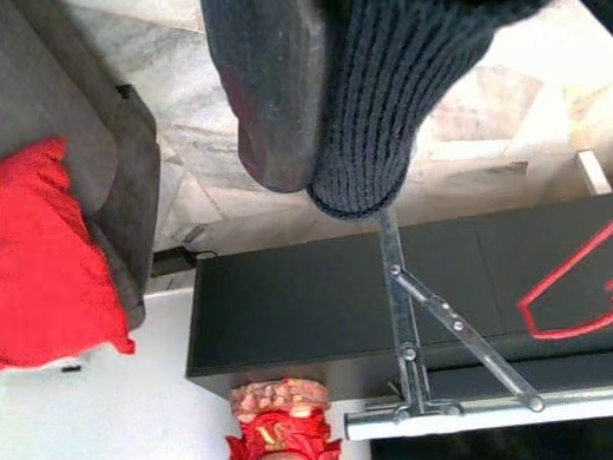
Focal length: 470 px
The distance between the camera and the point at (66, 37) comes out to 80.8 cm.
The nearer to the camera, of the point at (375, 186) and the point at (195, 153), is the point at (375, 186).
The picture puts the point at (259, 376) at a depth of 110.8 cm.
